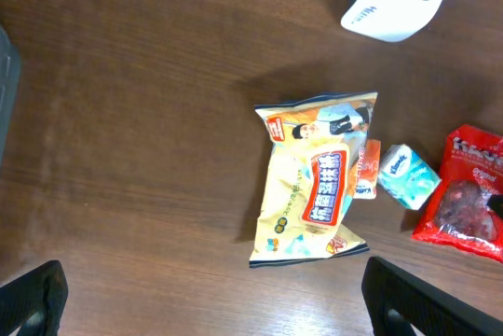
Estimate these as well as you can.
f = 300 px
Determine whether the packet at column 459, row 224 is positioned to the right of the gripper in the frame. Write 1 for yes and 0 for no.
1
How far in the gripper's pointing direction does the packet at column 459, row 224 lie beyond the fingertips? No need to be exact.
The packet at column 459, row 224 is 0.24 m ahead.
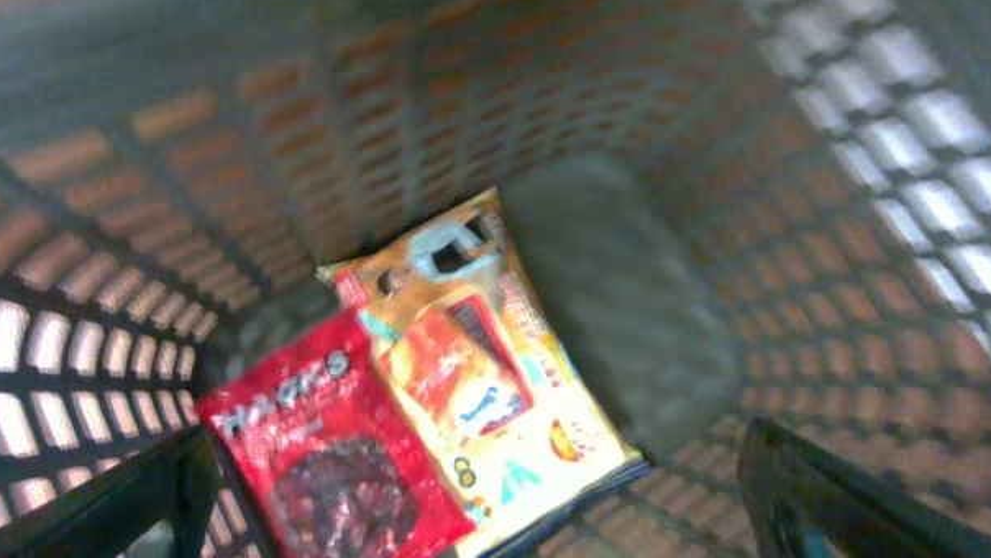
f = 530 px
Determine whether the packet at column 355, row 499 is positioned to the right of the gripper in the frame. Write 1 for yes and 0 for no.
0
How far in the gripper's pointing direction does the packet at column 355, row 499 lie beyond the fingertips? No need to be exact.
The packet at column 355, row 499 is 0.16 m ahead.
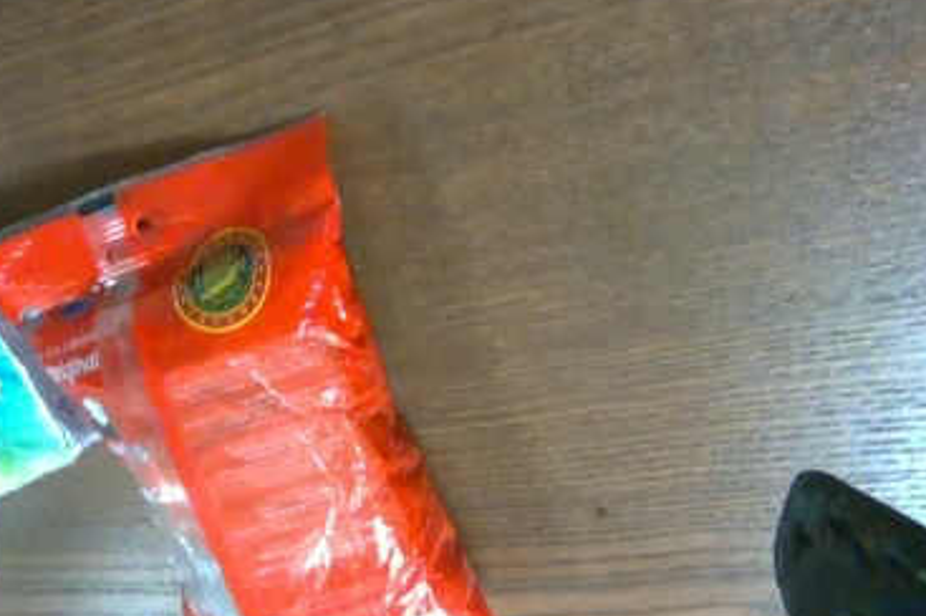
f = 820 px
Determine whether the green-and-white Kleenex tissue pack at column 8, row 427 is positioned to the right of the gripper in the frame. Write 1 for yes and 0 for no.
0
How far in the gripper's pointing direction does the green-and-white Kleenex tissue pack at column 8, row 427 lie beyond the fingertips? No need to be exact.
The green-and-white Kleenex tissue pack at column 8, row 427 is 0.12 m ahead.
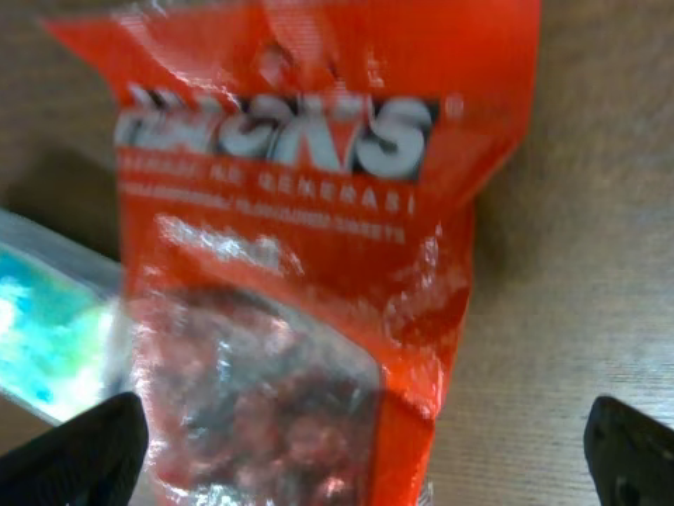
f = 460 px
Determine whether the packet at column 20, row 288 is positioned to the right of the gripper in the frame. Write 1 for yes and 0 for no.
0
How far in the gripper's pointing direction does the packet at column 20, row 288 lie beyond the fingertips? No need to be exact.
The packet at column 20, row 288 is 0.05 m ahead.
